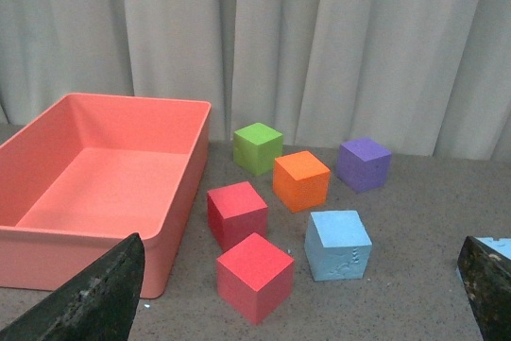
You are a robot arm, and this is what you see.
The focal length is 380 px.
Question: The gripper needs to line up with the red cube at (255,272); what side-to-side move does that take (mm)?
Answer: 18 mm to the left

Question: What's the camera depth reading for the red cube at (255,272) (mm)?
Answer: approx. 382 mm

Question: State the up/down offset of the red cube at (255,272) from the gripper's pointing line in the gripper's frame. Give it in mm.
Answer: 206 mm down

